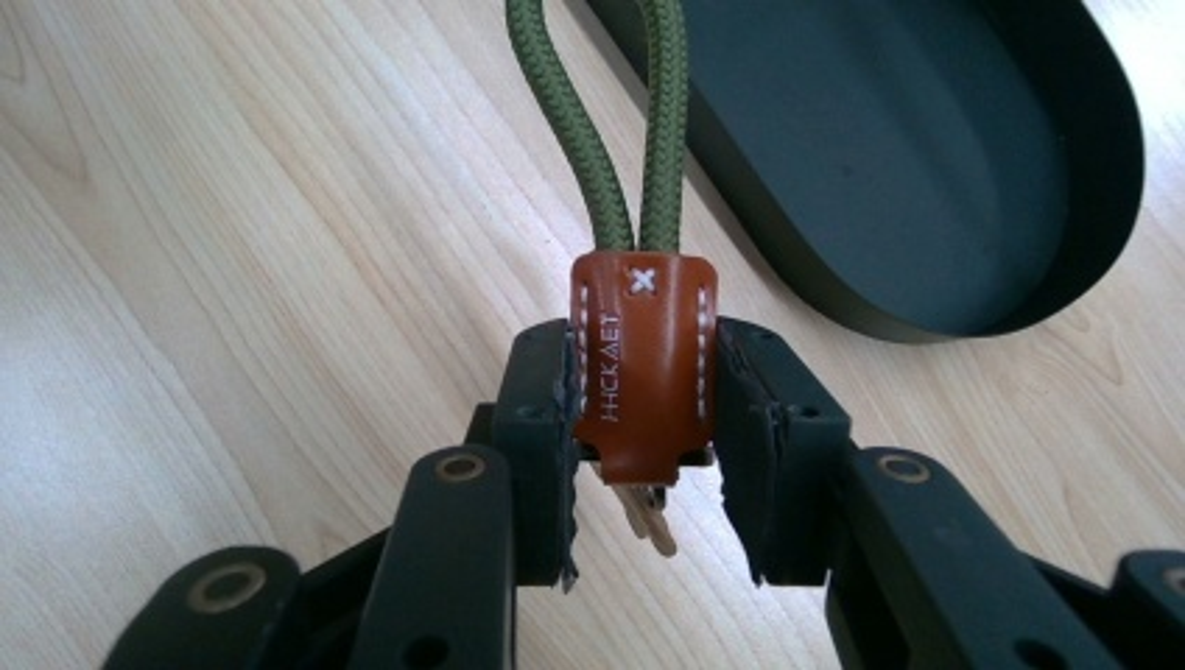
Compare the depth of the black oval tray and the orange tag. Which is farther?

Of the black oval tray and the orange tag, the one with the larger depth is the black oval tray.

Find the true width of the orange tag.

The width of the orange tag is 0.021 meters.

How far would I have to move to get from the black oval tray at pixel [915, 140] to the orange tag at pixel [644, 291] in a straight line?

The direct distance between the black oval tray at pixel [915, 140] and the orange tag at pixel [644, 291] works out to 0.212 meters.

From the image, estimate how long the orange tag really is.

In real life, the orange tag is about 0.035 meters long.

